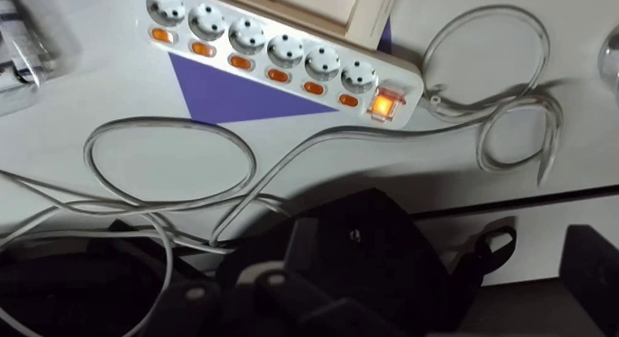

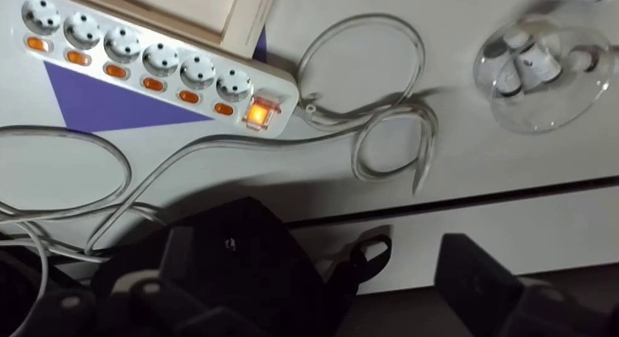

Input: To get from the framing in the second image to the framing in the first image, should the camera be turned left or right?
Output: Left.
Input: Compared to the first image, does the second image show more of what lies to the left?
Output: No.
